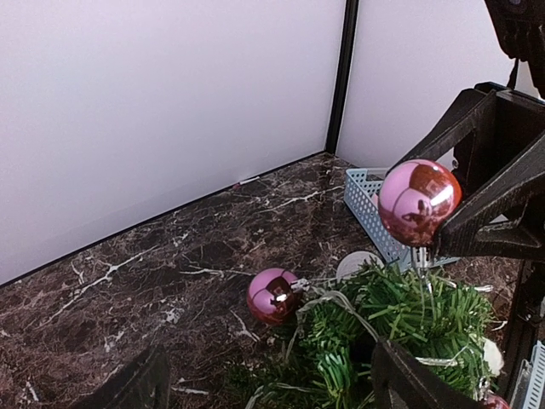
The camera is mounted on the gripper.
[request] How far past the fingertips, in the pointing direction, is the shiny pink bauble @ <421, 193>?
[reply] 3.1 centimeters
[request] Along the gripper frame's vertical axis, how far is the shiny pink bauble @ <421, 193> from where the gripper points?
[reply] Up: 5.0 centimeters
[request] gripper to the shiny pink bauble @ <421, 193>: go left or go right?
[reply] Right
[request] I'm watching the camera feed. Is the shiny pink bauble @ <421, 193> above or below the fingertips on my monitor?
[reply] Above
